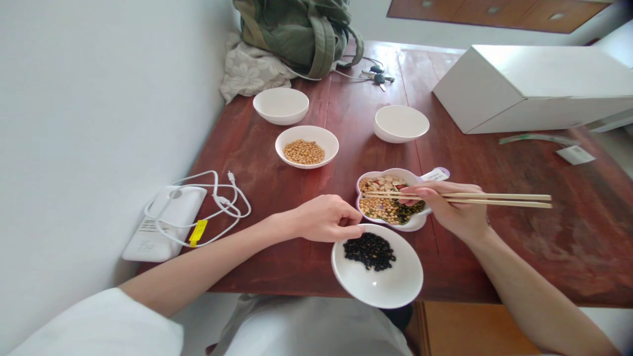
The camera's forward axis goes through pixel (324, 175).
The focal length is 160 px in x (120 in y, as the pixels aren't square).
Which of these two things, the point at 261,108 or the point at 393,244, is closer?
the point at 393,244

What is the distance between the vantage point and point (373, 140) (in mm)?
378

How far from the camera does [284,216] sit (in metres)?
0.242

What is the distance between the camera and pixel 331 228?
8.41 inches

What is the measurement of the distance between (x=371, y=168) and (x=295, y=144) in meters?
0.179

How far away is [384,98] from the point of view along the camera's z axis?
0.446 meters

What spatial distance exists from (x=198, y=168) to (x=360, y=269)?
39.1cm

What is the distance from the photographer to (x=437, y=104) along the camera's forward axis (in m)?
0.445

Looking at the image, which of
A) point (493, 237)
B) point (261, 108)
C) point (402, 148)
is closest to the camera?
point (493, 237)

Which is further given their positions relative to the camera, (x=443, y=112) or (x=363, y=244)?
(x=443, y=112)

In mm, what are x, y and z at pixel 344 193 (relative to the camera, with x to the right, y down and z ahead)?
(41, 48, 316)

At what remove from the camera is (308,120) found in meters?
0.394

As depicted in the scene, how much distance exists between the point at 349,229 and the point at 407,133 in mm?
278

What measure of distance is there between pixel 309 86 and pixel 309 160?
1.062 ft

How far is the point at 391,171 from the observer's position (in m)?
0.317

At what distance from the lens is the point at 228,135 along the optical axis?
360 mm

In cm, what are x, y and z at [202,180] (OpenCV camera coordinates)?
(-24.2, 1.4, 30.9)

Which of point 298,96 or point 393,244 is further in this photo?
point 298,96

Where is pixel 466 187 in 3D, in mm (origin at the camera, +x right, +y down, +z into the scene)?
(189, 22, 209)

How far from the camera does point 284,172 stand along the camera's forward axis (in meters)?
0.324

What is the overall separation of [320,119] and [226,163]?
260mm

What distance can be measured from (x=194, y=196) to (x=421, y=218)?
0.396 metres

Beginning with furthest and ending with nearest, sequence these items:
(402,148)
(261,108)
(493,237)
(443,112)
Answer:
(443,112) → (402,148) → (261,108) → (493,237)
